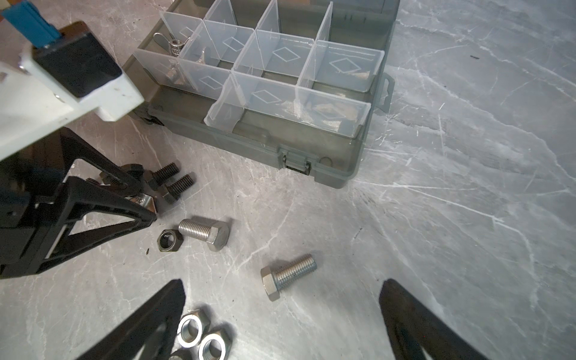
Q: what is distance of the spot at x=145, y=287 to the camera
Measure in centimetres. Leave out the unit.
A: 20.4
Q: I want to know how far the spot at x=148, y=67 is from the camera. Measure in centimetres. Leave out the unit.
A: 26.7
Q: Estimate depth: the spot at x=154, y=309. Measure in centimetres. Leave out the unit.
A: 7.5
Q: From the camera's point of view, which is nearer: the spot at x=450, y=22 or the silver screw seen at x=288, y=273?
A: silver screw seen at x=288, y=273
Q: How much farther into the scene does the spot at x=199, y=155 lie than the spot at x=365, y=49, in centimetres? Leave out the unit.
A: 4.5
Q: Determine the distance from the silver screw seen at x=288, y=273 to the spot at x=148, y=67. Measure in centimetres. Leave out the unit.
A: 29.5
